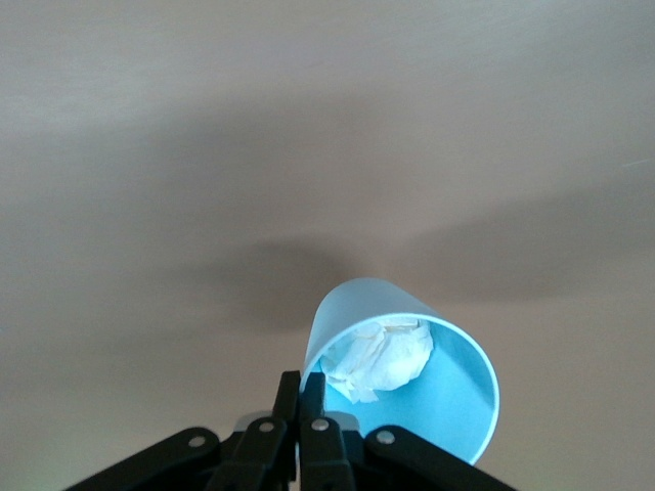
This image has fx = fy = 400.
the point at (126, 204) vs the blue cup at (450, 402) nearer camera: The blue cup at (450, 402)
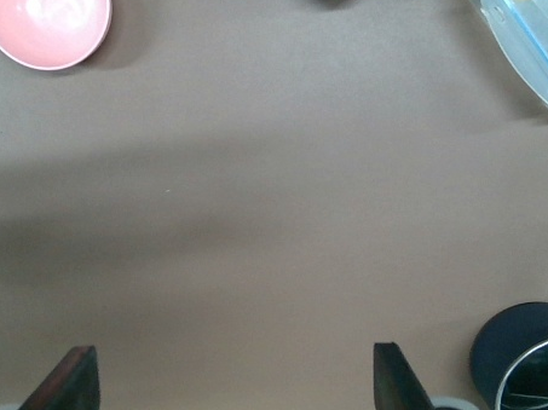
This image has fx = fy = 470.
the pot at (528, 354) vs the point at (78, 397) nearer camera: The point at (78, 397)
